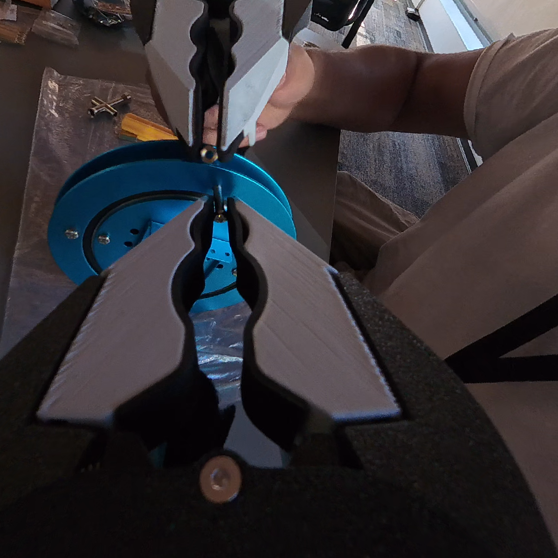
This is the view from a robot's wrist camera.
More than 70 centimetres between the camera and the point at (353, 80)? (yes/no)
No
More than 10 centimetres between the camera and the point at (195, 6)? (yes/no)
Yes
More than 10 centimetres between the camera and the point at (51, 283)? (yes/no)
Yes
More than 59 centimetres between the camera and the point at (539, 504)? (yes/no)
No
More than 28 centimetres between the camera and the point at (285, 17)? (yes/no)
No
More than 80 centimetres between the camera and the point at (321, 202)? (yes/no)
No
